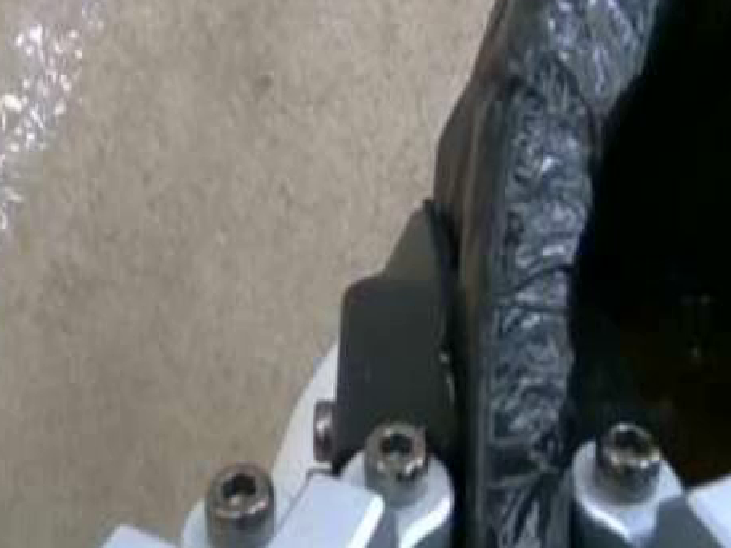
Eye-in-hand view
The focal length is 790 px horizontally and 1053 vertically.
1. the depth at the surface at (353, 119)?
25.4in.
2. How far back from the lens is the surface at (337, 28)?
26.4in.
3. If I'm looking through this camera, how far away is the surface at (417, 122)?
26.3in.
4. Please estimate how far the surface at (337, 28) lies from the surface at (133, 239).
9.1in.
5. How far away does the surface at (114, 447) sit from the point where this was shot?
19.4in.
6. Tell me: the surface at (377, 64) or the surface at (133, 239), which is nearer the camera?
The surface at (133, 239).
